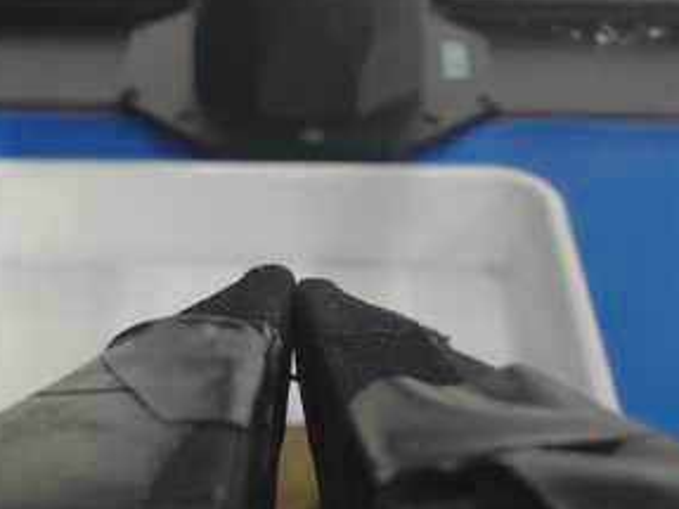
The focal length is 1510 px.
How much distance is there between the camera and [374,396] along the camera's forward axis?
3.42 inches

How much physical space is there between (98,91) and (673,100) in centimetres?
31.2

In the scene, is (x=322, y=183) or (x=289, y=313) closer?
(x=289, y=313)

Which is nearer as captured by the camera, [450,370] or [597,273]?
[450,370]

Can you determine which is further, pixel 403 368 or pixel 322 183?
pixel 322 183

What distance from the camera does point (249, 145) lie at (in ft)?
2.408

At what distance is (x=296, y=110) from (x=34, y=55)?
0.630ft

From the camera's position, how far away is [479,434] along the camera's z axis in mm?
77

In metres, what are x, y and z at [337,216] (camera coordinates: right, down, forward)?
(-0.001, -0.016, 0.652)

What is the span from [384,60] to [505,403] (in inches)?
25.82

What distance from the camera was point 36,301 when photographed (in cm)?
61.5

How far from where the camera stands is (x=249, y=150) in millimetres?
734

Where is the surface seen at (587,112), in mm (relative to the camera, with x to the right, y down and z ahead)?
(133, -76, 805)

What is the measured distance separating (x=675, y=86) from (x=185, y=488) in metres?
0.804

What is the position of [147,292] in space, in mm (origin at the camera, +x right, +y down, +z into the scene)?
(-80, 16, 628)

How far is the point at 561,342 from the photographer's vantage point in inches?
22.08

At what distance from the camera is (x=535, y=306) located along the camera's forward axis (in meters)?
0.600

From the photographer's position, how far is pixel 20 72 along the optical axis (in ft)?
2.684

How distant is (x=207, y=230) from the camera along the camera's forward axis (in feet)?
2.116

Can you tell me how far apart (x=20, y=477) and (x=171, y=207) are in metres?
0.573

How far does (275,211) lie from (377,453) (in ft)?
1.887
